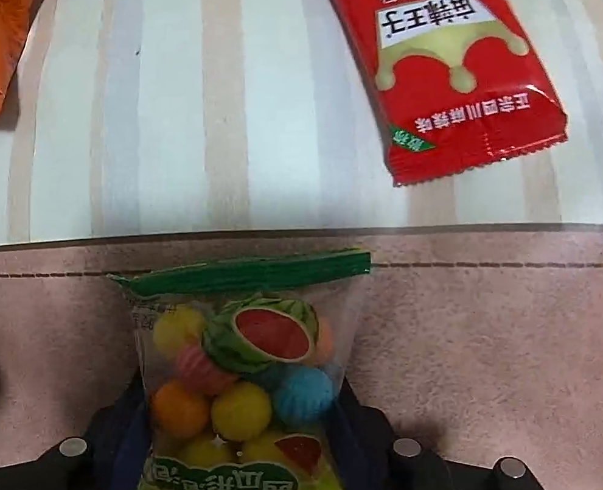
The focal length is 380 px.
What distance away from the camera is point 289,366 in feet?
0.296

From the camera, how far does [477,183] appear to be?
112 mm

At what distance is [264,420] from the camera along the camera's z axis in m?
0.088

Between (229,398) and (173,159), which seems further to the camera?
(173,159)

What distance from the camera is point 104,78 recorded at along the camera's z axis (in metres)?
0.117

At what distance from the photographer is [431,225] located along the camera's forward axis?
11.1 centimetres

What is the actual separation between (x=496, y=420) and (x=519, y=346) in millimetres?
25

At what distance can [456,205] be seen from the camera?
11.2cm

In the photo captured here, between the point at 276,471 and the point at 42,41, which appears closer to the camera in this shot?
the point at 276,471

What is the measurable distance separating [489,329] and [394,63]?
86 mm

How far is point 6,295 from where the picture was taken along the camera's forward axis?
4.30 inches

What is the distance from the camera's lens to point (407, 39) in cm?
10.2

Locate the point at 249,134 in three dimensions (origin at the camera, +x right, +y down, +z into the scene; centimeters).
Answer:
(-1.5, -3.5, 11.3)

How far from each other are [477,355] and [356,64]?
0.099 m

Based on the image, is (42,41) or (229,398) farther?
(42,41)

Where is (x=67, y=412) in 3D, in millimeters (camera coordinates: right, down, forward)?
(-83, 60, 106)

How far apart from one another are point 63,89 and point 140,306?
96 millimetres

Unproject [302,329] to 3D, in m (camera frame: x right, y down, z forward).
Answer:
(0.001, 0.021, 0.092)

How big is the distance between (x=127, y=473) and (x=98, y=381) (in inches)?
2.00

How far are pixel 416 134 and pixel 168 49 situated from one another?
0.090 meters

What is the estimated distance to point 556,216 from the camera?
0.364 feet
